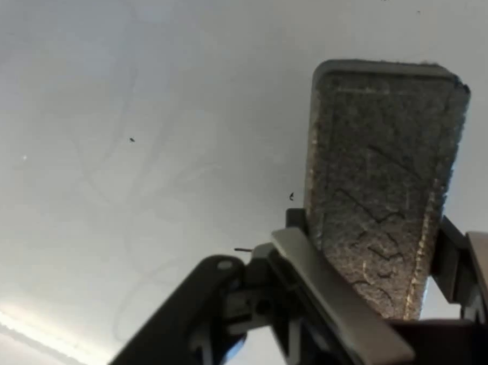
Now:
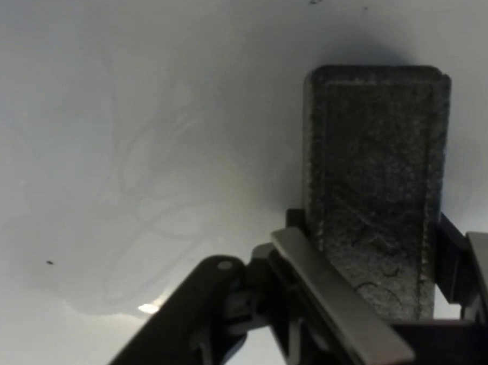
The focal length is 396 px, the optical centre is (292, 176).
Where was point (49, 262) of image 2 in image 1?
[130, 142]
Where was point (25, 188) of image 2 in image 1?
[134, 77]
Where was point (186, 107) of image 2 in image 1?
[276, 45]
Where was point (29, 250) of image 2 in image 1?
[118, 127]
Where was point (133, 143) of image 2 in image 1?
[229, 62]
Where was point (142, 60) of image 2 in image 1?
[254, 5]
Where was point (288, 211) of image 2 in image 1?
on the gripper
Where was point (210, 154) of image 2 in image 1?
[284, 84]
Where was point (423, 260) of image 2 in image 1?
moved
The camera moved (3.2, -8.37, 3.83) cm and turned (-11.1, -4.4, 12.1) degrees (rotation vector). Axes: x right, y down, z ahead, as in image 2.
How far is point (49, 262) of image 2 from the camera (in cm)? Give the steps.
In image 1: (130, 142)
Lens distortion: small
Corrected for the turn = (130, 142) rotated by (11.1, 4.4, -12.1) degrees = (149, 97)
Parallax in y = 97 - 262 = -165 px
Pixels from centre = 97 - 176 = -79 px
Depth = (focal length × move down - pixels from centre × move ahead) / parallax = (396 × (-8.37) - (-79) × 3.83) / (-165) = (-3314.52 - (-302.57)) / (-165) = -3011.95 / (-165) = 18.3 cm
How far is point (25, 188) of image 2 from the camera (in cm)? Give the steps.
In image 1: (134, 77)
Lens distortion: small
Corrected for the turn = (134, 77) rotated by (11.1, 4.4, -12.1) degrees = (134, 30)
Parallax in y = 30 - 188 = -158 px
Pixels from centre = 30 - 176 = -146 px
Depth = (focal length × move down - pixels from centre × move ahead) / parallax = (396 × (-8.37) - (-146) × 3.83) / (-158) = (-3314.52 - (-559.18)) / (-158) = -2755.34 / (-158) = 17.4 cm
